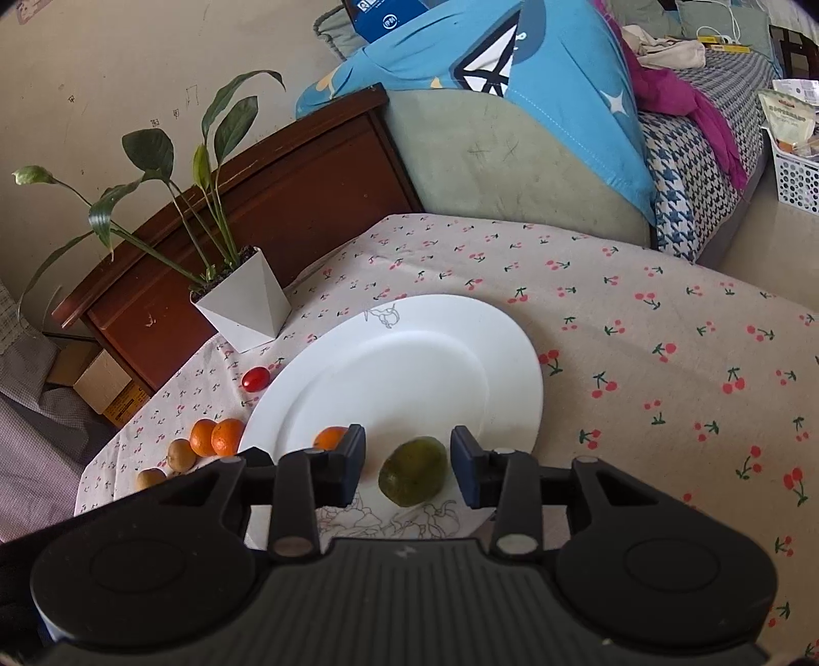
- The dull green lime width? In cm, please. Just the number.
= 4
